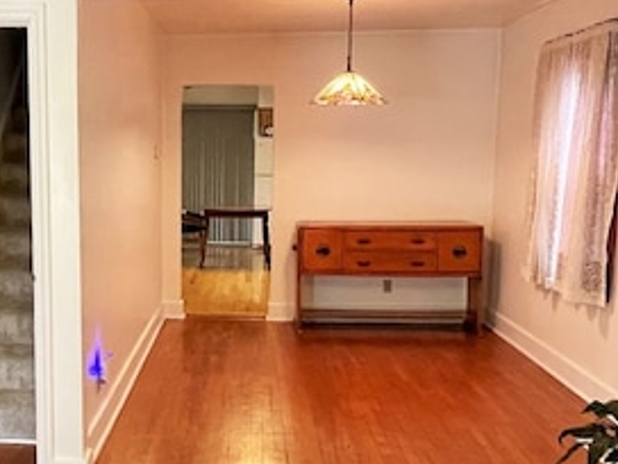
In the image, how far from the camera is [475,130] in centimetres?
676

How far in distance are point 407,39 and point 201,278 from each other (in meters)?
3.52

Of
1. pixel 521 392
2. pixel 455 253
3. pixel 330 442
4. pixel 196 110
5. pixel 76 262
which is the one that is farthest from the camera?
pixel 196 110

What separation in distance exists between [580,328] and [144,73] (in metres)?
3.20

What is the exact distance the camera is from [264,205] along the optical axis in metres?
12.0

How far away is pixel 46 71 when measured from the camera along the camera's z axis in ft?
9.85

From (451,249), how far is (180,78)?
2565 mm

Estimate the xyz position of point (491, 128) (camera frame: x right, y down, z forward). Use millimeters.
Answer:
(1428, -832, 6779)

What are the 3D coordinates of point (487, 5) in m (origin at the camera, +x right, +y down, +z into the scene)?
(1.16, -1.52, 5.64)

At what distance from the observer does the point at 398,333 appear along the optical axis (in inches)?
253

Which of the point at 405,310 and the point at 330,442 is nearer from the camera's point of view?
the point at 330,442

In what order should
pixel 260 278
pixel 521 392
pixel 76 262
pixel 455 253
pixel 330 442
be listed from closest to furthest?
pixel 76 262 < pixel 330 442 < pixel 521 392 < pixel 455 253 < pixel 260 278

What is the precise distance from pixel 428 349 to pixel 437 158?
5.51ft

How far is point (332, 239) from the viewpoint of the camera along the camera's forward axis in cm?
618

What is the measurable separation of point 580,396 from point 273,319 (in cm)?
262

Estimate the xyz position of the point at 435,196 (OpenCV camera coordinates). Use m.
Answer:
(1.00, -0.29, 6.81)

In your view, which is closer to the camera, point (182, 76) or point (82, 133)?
point (82, 133)

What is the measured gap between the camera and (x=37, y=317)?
313 centimetres

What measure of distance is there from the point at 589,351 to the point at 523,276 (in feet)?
3.66

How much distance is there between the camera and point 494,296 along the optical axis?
6647 millimetres

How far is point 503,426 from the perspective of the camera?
14.2ft

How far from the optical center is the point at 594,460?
2897 mm

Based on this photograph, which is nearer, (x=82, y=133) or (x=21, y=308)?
(x=82, y=133)
